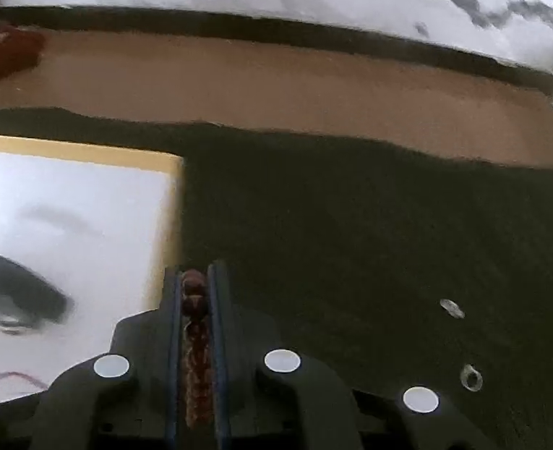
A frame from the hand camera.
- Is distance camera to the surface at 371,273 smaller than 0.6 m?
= yes
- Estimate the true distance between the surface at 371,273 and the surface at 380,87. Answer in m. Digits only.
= 1.239
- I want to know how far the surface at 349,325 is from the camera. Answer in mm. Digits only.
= 361
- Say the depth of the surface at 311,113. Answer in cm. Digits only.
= 132.0
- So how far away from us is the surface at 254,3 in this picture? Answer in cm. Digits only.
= 143.8
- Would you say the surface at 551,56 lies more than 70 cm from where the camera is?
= yes
